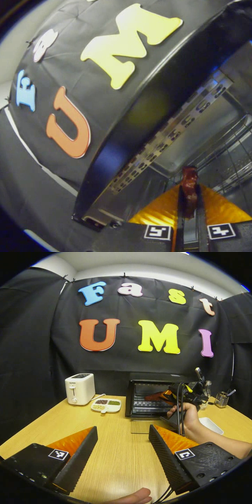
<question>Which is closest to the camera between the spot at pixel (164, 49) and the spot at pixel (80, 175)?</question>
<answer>the spot at pixel (164, 49)</answer>
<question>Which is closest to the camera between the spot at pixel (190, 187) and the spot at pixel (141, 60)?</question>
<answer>the spot at pixel (190, 187)</answer>
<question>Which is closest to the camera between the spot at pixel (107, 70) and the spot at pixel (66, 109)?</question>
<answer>the spot at pixel (107, 70)</answer>
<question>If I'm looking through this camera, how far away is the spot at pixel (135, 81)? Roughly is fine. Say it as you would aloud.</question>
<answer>forty-six centimetres</answer>
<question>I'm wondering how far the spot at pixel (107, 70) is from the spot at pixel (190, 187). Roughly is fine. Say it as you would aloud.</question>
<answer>fifty centimetres</answer>
